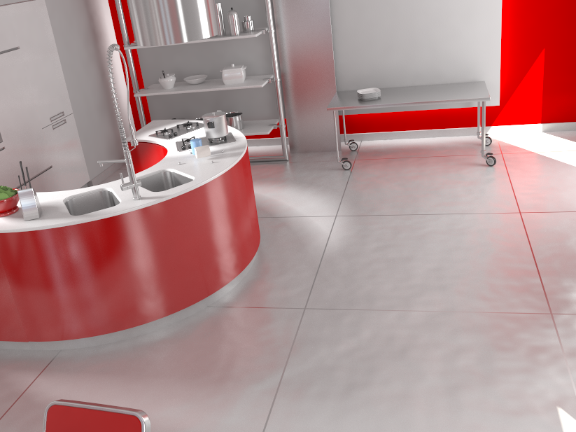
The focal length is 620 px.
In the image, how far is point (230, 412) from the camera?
3237 millimetres

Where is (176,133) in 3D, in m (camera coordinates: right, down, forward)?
(-0.92, -0.68, 5.10)

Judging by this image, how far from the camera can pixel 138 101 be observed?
23.2 feet

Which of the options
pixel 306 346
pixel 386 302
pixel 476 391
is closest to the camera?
pixel 476 391

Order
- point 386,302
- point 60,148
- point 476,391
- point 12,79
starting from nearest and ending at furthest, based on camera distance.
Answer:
point 476,391 < point 386,302 < point 12,79 < point 60,148

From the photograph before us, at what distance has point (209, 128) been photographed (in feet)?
15.5

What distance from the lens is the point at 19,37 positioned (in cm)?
574

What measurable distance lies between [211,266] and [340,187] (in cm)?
225

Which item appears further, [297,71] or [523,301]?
[297,71]

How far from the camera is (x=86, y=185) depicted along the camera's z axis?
22.6ft

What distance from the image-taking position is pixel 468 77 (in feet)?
21.6

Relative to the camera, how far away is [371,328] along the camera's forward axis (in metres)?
3.80

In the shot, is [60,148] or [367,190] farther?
[60,148]

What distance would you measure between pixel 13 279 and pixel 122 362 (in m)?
0.83

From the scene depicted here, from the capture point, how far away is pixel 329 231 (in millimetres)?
5159

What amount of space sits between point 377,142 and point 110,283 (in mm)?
4269

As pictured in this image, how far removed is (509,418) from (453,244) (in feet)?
6.14

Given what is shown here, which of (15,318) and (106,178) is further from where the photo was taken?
(106,178)

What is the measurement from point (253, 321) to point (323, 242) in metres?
1.18

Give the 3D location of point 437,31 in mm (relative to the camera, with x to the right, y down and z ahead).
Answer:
(1540, -1902, 6446)

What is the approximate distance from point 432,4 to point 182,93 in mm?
2953

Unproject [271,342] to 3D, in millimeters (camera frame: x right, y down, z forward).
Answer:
(-99, 770, 3786)

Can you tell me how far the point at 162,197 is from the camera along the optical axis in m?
3.78
